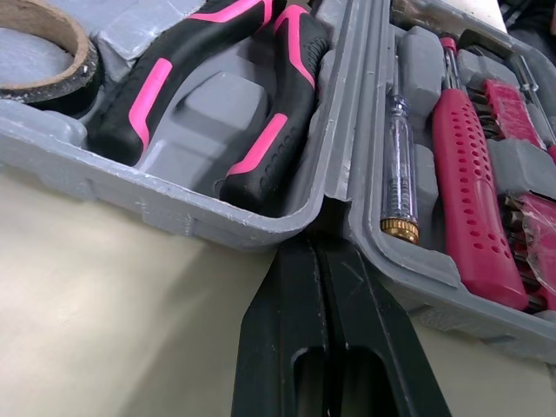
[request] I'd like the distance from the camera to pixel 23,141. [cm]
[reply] roughly 6.7 centimetres
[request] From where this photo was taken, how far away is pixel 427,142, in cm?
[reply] roughly 13.6 centimetres
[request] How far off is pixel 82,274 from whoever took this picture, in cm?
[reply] roughly 8.0 centimetres
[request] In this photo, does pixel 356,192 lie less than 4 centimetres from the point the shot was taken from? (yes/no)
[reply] no
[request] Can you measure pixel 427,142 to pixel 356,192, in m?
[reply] roughly 0.069 metres
